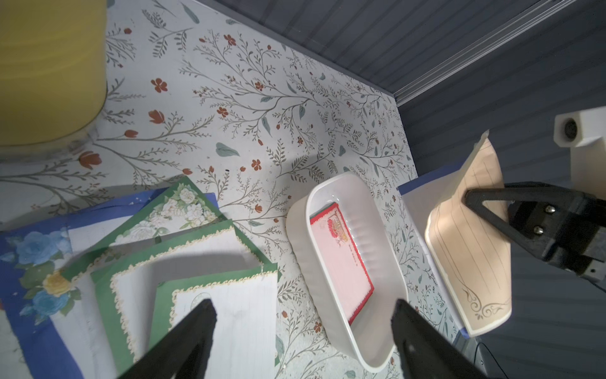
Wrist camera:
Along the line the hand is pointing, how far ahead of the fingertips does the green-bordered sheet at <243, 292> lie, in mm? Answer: 95 mm.
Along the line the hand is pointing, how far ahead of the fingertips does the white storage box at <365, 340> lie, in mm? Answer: 130 mm.
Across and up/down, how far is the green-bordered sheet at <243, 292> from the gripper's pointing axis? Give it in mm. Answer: Left by 64 mm, then down by 108 mm.
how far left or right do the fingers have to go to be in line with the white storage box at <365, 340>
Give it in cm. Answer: Right by 9.6 cm.
